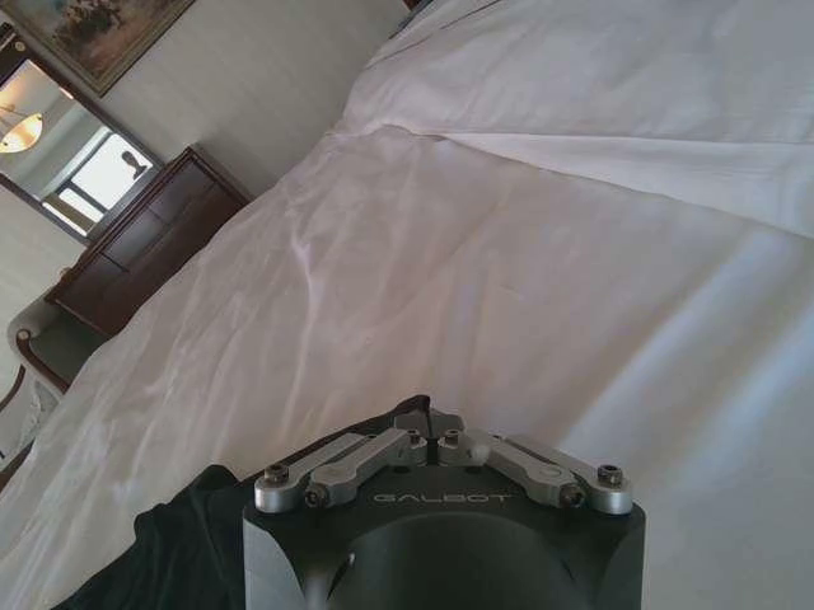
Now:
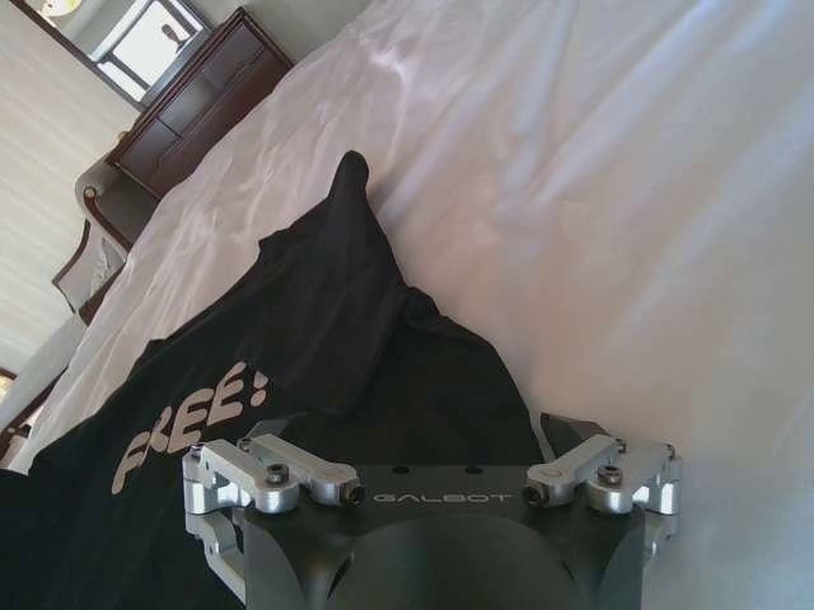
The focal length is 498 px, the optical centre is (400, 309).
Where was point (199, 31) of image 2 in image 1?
[150, 166]
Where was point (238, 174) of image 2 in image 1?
[149, 366]
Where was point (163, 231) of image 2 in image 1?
[74, 415]
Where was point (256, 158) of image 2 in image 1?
[170, 346]
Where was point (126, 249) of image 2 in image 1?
[62, 391]
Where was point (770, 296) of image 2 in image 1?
out of view
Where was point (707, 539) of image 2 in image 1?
out of view
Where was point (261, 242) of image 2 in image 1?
[132, 522]
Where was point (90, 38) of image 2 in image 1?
[38, 179]
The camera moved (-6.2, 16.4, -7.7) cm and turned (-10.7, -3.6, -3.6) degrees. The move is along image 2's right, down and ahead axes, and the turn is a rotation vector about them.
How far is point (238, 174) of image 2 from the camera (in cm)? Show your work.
Match in image 1: (149, 366)
Lens distortion: small
Without the rotation = (149, 366) rotated by (10.7, 3.6, 3.6) degrees = (187, 258)
Parallax in y = 258 - 174 = 84 px
Pixels from centre = 258 - 309 = -51 px
Depth = (focal length · move down - pixels from centre · move ahead) / parallax = (498 · 16.4 - (-51) · (-7.7)) / 84 = (8167.2 - 392.7) / 84 = 7774.5 / 84 = 92.6 cm
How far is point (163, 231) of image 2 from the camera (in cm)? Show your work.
Match in image 1: (74, 415)
Lens distortion: small
Without the rotation = (74, 415) rotated by (10.7, 3.6, 3.6) degrees = (119, 300)
Parallax in y = 300 - 231 = 69 px
Pixels from centre = 300 - 309 = -9 px
Depth = (focal length · move down - pixels from centre · move ahead) / parallax = (498 · 16.4 - (-9) · (-7.7)) / 69 = (8167.2 - 69.3) / 69 = 8097.9 / 69 = 117.4 cm
